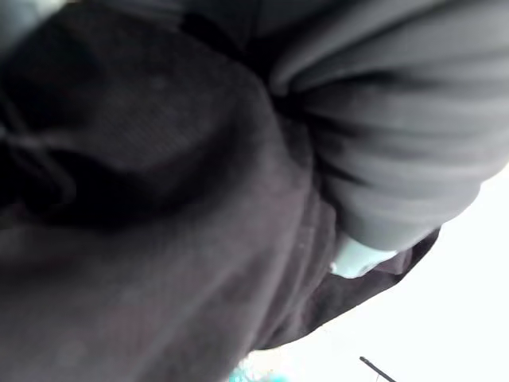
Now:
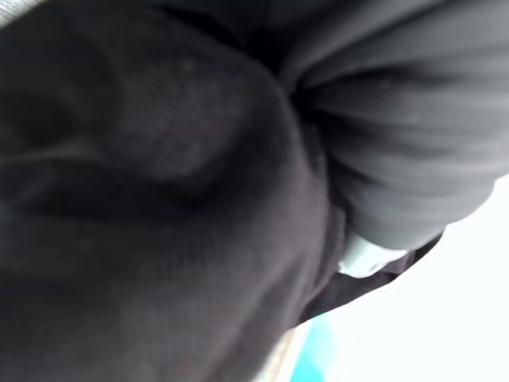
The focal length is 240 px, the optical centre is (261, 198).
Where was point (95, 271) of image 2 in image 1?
on the gripper
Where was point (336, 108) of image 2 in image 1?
on the gripper
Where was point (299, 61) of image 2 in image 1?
on the gripper
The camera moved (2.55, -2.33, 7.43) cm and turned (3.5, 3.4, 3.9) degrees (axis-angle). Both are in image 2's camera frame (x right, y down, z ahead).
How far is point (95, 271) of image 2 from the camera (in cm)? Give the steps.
In image 1: it moves with the camera, so can't triangulate
Depth by eye: about 4.6 cm
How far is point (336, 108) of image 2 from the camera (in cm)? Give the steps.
In image 1: it moves with the camera, so can't triangulate
Depth by eye: about 6.6 cm
